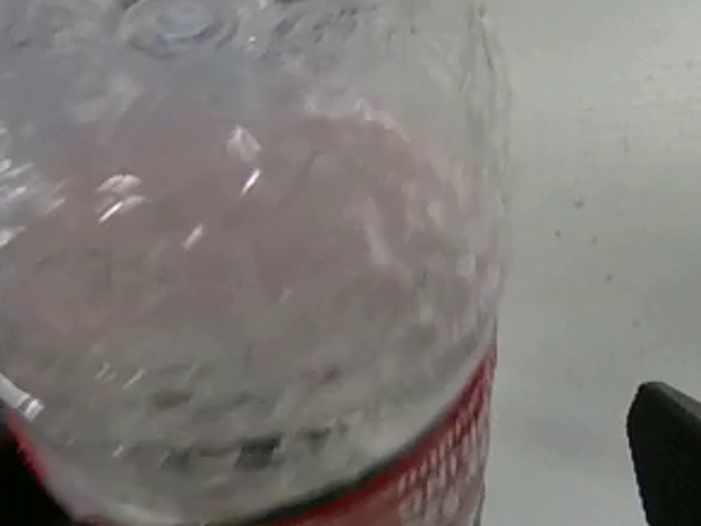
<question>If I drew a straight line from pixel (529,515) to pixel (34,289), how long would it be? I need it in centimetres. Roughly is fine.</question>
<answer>I get 34 cm.</answer>
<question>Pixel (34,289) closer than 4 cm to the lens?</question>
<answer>no</answer>
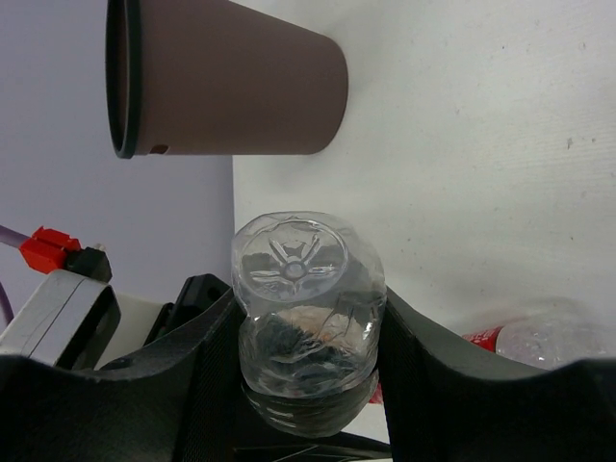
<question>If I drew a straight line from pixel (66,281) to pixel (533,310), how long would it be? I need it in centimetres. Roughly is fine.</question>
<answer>I get 31 cm.</answer>
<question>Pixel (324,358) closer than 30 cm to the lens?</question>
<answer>yes</answer>
